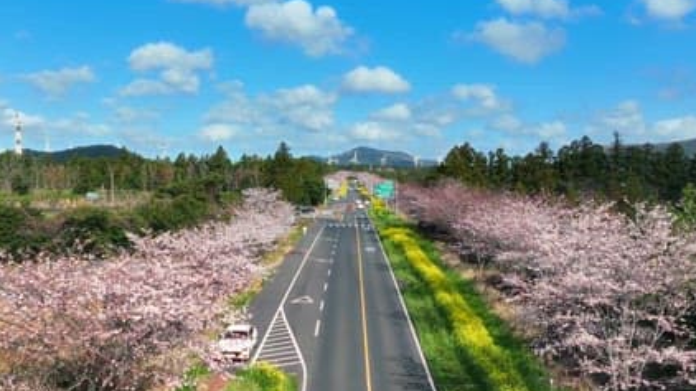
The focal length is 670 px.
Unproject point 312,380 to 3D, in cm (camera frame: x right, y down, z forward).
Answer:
(-151, 786, 2816)

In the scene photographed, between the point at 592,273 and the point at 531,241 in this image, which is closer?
the point at 592,273

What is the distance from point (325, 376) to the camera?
2879 cm

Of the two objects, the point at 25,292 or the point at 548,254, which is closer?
the point at 25,292

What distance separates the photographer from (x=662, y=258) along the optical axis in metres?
24.6

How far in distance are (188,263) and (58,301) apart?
15.1 metres

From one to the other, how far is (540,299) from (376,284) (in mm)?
27205

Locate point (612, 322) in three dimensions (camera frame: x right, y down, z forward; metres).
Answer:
(10.11, 4.86, 25.51)

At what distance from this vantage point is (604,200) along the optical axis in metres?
50.4

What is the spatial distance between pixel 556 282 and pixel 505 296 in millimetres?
15247

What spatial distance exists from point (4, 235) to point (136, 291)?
149 feet

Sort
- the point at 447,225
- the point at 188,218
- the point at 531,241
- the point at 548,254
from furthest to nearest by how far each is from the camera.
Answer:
the point at 447,225
the point at 188,218
the point at 531,241
the point at 548,254

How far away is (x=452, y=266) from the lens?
60.7 m

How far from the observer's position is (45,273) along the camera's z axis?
63.9 feet

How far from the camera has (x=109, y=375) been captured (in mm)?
19151

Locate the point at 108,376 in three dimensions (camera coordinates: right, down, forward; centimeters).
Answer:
(-697, 528, 1919)

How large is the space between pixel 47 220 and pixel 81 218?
9.73 m

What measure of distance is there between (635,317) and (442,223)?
2058 inches

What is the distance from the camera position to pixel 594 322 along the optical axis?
1035 inches

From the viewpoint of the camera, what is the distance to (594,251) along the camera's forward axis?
25985mm

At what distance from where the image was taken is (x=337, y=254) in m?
70.9

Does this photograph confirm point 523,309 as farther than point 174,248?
No

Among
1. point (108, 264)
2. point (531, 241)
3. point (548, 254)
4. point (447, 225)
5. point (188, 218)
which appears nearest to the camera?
point (108, 264)
